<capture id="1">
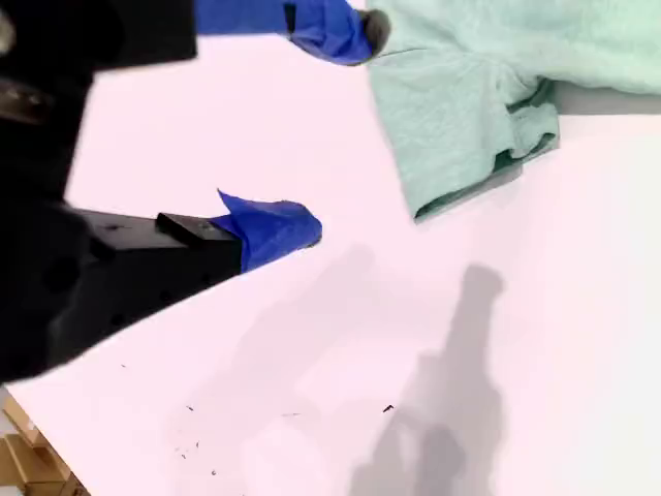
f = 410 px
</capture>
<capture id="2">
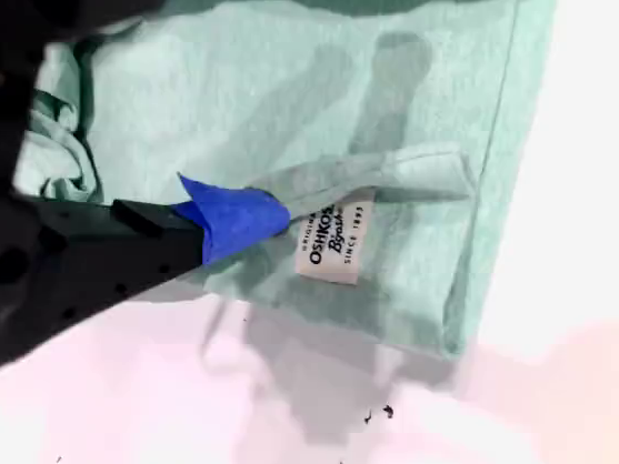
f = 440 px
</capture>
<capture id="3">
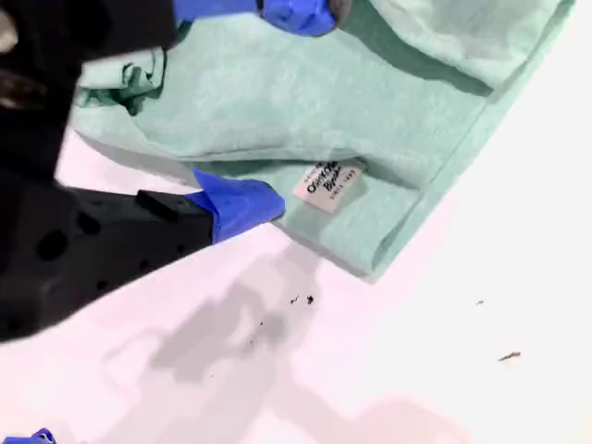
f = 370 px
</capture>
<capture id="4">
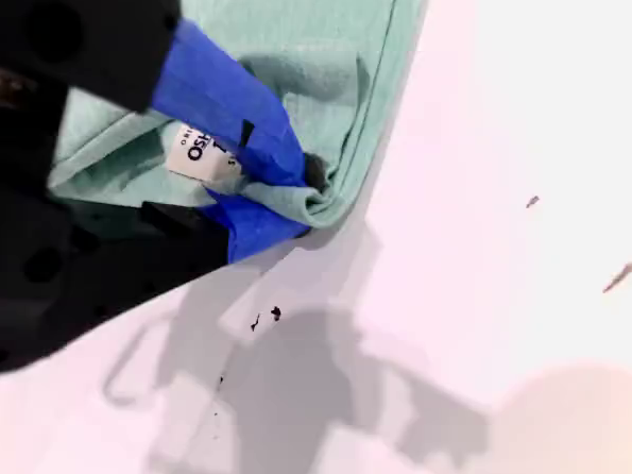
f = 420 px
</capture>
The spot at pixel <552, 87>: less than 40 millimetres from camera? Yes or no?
No
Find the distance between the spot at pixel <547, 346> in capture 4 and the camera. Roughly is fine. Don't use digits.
Sixty-one millimetres
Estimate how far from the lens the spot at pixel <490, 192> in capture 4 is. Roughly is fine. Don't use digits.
Sixty-nine millimetres
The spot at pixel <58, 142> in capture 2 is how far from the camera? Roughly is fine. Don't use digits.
One hundred thirty-eight millimetres
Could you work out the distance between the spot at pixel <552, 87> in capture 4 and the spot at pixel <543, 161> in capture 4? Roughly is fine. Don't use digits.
Twelve millimetres
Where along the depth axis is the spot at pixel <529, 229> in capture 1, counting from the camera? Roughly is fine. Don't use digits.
One hundred forty-three millimetres
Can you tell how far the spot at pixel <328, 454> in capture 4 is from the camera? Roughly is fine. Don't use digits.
Seventy-five millimetres
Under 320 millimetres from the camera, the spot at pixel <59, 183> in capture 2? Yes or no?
Yes
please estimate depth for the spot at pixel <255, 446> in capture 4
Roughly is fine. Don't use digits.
Eighty-three millimetres
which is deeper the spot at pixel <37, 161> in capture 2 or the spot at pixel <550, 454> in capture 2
The spot at pixel <37, 161> in capture 2
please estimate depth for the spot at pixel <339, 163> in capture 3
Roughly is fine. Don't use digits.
One hundred twenty-four millimetres
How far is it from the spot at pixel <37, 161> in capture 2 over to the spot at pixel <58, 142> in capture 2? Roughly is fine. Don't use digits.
Nine millimetres
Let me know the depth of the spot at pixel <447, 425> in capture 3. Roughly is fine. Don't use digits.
One hundred two millimetres
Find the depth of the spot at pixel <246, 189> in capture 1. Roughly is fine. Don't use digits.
Two hundred thirty millimetres
